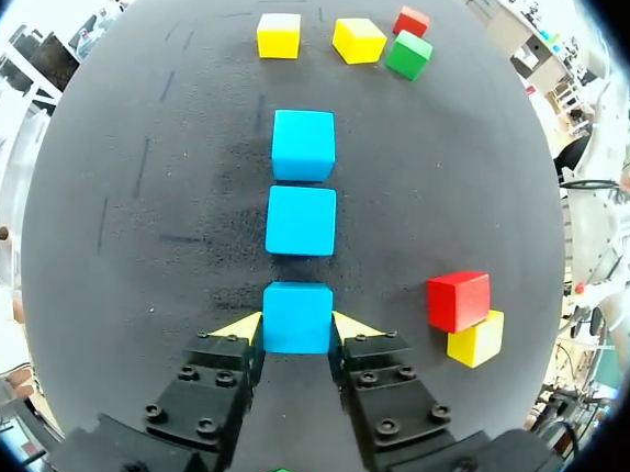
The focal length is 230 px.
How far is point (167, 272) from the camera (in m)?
0.125
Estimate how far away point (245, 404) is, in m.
0.059
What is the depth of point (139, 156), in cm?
13.6
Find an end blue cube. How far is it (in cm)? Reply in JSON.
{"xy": [297, 317], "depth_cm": 9.5}
